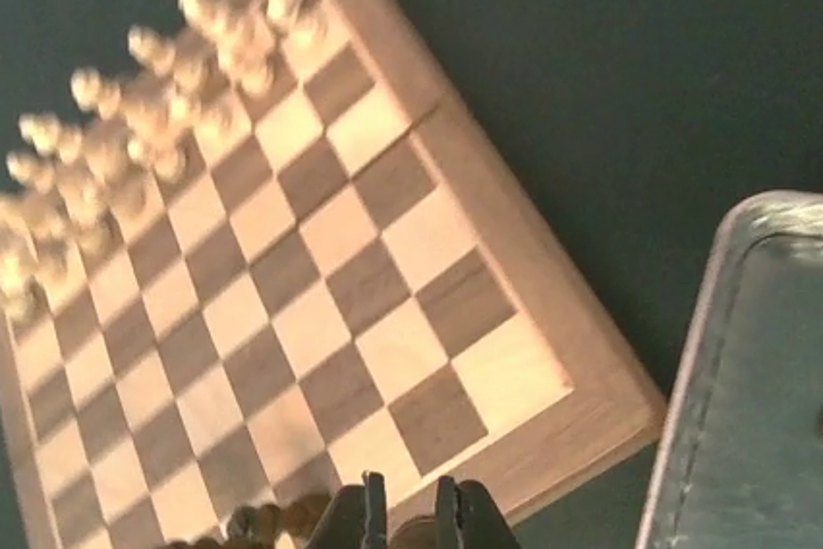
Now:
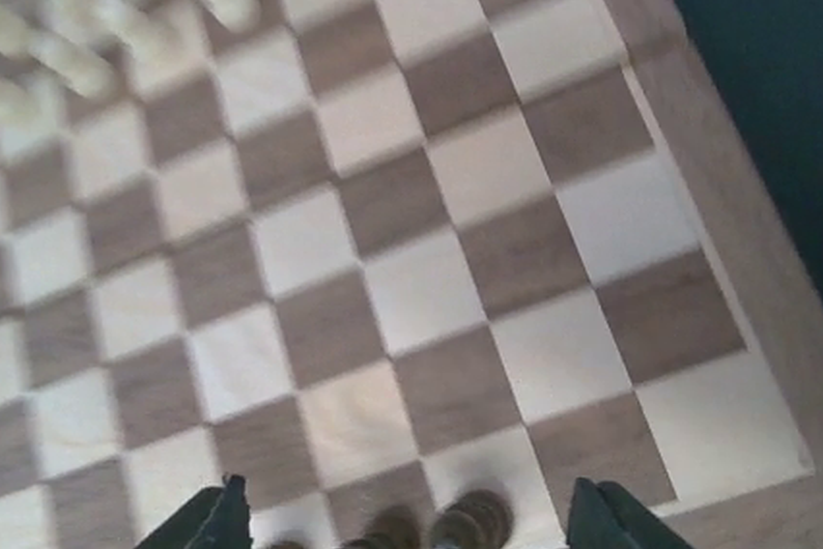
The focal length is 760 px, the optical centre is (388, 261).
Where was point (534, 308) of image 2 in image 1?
[379, 321]
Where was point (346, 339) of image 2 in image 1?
[270, 375]
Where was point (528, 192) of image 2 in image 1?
[364, 240]
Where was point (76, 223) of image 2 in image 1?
[100, 342]
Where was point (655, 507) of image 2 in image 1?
[475, 443]
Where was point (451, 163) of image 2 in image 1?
[315, 234]
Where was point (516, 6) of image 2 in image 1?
[343, 113]
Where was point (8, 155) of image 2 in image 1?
[53, 307]
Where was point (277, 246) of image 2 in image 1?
[219, 322]
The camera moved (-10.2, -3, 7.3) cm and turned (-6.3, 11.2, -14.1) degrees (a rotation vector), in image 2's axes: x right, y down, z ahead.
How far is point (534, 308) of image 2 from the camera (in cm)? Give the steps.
Same point in image 1: (379, 321)
Lens distortion: small
Corrected for the turn = (379, 321) rotated by (6.3, -11.2, 14.1) degrees = (225, 216)
Parallax in x = 225 - 534 = -309 px
Pixels from centre = 225 - 388 = -163 px
Depth = (focal length * move right - pixels from centre * move ahead) / parallax = (760 * (-10.2) - (-163) * 7.3) / (-309) = (-7752 - (-1189.9)) / (-309) = -6562.1 / (-309) = 21.2 cm
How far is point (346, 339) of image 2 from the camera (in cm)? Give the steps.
Same point in image 1: (270, 375)
Lens distortion: small
Corrected for the turn = (270, 375) rotated by (6.3, -11.2, 14.1) degrees = (99, 243)
Parallax in x = 99 - 346 = -247 px
Pixels from centre = 99 - 388 = -289 px
Depth = (focal length * move right - pixels from centre * move ahead) / parallax = (760 * (-10.2) - (-289) * 7.3) / (-247) = (-7752 - (-2109.7)) / (-247) = -5642.3 / (-247) = 22.8 cm
